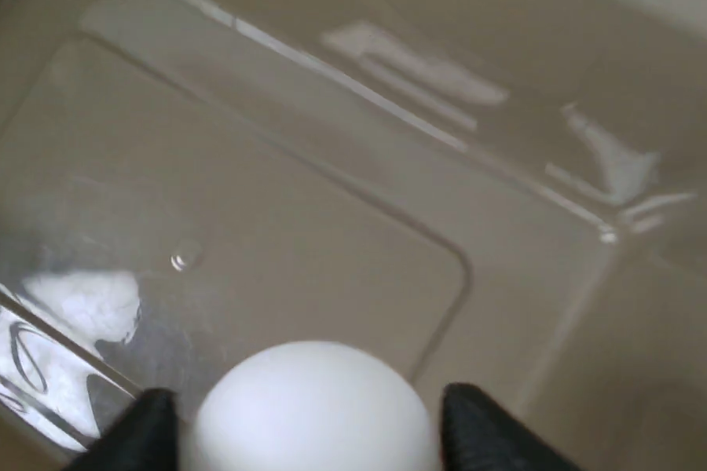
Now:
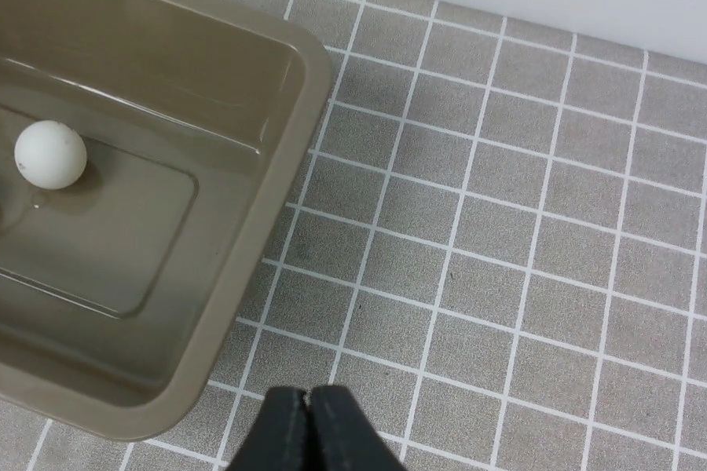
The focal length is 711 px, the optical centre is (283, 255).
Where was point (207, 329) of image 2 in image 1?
out of view
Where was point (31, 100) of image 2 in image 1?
[181, 59]
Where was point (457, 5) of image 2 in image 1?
out of view
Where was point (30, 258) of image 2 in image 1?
[160, 356]
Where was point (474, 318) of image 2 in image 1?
out of view
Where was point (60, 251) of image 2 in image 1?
[211, 354]
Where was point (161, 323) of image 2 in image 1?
out of view
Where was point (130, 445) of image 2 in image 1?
out of view
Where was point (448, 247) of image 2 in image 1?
out of view
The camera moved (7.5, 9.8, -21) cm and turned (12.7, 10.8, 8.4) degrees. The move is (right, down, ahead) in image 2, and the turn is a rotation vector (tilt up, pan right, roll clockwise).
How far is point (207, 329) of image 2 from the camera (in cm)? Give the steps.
In image 1: out of view, so can't triangulate
Depth by eye ~ 32.6 cm
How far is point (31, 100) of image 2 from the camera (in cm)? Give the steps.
In image 1: (181, 59)
Lens distortion: small
Corrected for the turn = (181, 59) rotated by (-12.7, -10.8, -8.4) degrees = (28, 243)
Parallax in y = 243 - 100 = 143 px
Pixels from centre = 243 - 255 = -12 px
Depth = (focal length * move down - pixels from centre * move ahead) / parallax = (711 * 9.8 - (-12) * (-21)) / 143 = (6967.8 - 252) / 143 = 6715.8 / 143 = 47.0 cm
